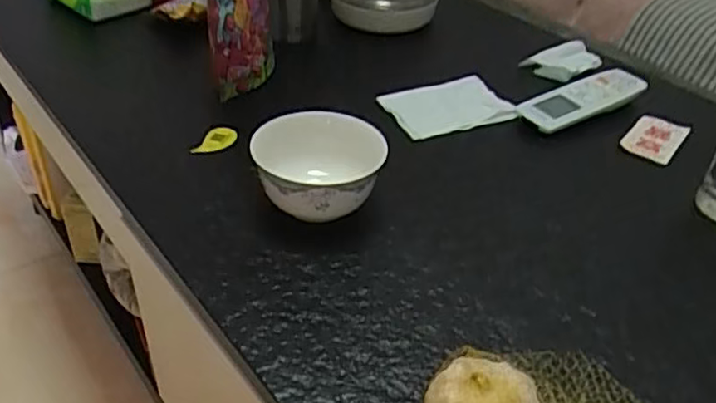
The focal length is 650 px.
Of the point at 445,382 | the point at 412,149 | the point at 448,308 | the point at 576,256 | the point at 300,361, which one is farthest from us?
the point at 412,149

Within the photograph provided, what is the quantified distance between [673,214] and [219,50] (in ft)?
1.511

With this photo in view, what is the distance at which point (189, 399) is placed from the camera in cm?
70.5

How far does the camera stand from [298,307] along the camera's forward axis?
46.7 cm

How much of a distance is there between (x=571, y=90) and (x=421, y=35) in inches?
10.84

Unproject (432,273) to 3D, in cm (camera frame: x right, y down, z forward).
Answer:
(5.8, 5.7, 50.6)

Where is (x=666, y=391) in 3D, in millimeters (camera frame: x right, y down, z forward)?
(205, 127, 433)

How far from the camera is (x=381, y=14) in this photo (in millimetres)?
906

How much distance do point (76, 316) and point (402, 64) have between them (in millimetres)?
648

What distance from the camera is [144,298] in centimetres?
68.3

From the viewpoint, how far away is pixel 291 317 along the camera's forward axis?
45.9cm

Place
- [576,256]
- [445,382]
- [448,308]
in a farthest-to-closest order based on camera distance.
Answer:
[576,256] > [448,308] > [445,382]

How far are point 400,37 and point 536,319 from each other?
541 mm

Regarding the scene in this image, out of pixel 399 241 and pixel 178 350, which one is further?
pixel 178 350

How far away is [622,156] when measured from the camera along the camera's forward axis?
0.697 metres

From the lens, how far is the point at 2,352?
953 millimetres

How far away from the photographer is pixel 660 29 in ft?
4.142

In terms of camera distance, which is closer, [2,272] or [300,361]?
[300,361]

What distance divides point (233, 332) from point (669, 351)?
0.308m

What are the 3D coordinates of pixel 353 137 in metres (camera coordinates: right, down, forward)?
(-0.005, -0.056, 0.577)

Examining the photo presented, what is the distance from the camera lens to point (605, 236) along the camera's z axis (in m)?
0.566

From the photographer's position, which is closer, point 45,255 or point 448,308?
point 448,308

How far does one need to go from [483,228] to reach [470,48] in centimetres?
44.6
